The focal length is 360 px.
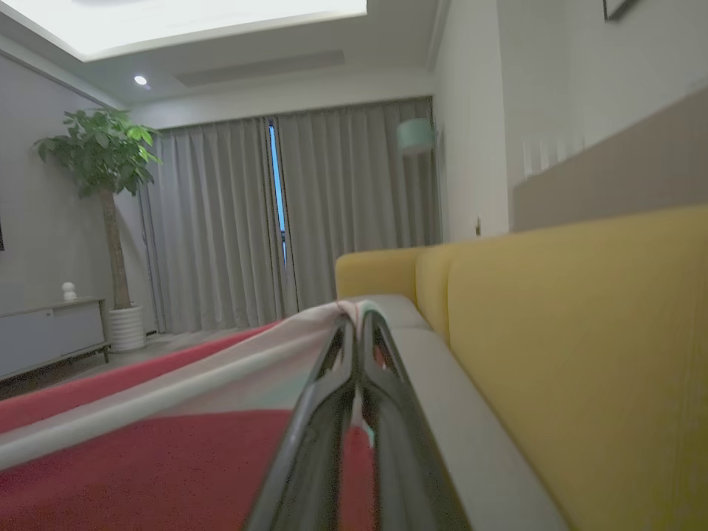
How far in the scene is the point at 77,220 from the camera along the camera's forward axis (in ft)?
9.549

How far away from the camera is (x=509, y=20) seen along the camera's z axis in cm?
154.9

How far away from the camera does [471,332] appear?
3.228 ft

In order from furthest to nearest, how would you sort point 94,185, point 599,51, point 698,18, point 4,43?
1. point 94,185
2. point 4,43
3. point 599,51
4. point 698,18

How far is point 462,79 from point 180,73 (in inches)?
94.51

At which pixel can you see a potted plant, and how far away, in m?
[103,163], 2.823 m

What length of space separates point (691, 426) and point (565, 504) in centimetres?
22.1

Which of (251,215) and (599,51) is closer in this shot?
(599,51)

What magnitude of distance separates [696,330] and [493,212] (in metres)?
1.562

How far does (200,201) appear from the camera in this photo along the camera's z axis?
362.7 cm

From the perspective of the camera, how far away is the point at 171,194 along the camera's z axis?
11.981 ft

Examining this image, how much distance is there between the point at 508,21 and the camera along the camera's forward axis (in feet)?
5.085

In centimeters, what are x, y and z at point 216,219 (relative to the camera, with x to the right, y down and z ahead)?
(-135.0, -44.8, 361.8)

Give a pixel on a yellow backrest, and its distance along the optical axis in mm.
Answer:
(619, 355), 356 mm

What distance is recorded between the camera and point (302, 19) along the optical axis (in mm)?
2615

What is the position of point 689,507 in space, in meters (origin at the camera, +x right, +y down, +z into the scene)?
(0.296, 0.212, 0.288)

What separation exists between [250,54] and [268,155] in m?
0.838

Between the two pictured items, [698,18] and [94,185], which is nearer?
[698,18]

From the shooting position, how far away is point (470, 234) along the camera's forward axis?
226.6 centimetres

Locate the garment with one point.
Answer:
(141,457)
